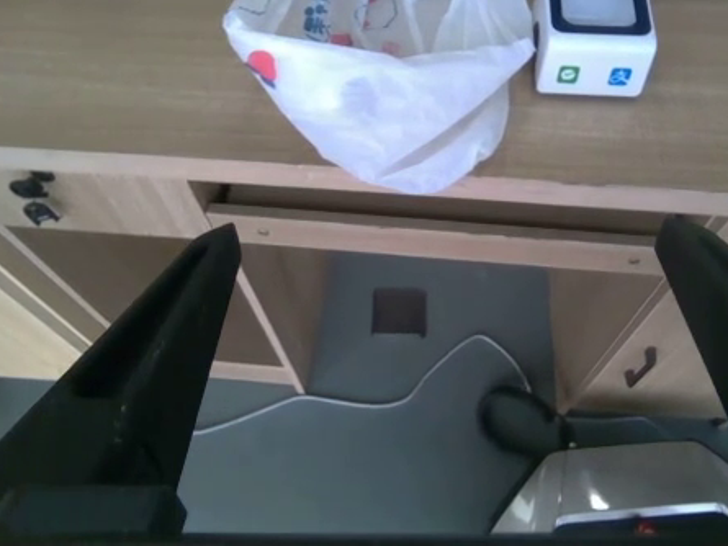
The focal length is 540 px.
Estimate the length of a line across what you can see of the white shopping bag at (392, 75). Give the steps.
Actual span: about 20.8 cm
Edges: (257, 75), (511, 75)
Span in pixels = 511 - 257 = 254 px
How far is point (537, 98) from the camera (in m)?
0.50
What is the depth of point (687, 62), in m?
0.53
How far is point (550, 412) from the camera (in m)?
1.05
